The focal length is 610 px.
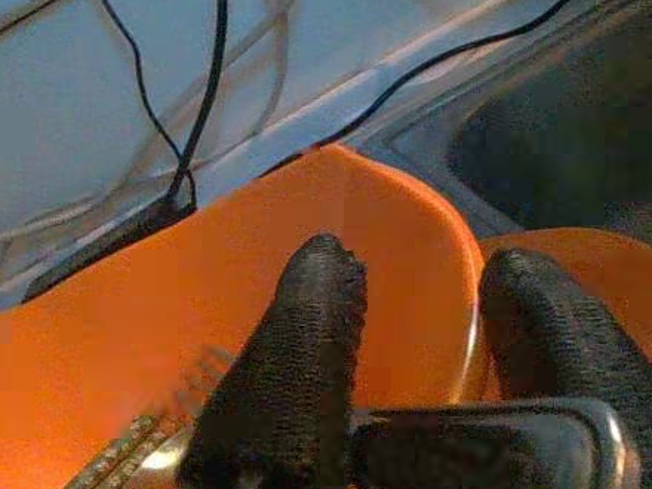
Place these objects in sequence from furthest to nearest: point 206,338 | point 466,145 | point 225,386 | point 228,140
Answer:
point 228,140, point 466,145, point 206,338, point 225,386

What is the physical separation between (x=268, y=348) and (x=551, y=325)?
0.034 meters

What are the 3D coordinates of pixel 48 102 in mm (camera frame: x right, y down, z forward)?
(-206, -106, 461)

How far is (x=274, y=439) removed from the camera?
0.063 m

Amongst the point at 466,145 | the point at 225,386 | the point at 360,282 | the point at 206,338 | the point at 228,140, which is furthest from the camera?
the point at 228,140

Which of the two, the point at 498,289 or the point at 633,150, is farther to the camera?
the point at 633,150

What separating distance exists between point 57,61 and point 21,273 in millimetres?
177

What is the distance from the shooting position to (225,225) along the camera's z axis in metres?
0.223

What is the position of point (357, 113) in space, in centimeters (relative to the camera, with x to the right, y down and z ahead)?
(2.7, -11.0, 50.1)

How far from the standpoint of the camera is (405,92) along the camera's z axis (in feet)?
1.638

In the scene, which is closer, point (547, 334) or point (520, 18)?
point (547, 334)

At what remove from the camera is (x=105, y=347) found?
0.233 m

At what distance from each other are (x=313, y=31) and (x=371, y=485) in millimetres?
456

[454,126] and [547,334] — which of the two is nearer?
[547,334]

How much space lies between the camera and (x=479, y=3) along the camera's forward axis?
1.593 feet

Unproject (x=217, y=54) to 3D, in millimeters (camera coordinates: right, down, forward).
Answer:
(-73, -128, 407)

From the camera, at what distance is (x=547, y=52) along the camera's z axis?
1.413ft

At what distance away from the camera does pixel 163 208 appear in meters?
0.479

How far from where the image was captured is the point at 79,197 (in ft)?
1.624

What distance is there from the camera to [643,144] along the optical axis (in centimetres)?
44.7

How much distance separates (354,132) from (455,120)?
0.332 ft

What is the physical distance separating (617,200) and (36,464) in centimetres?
41.7

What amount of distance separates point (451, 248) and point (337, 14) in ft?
1.326
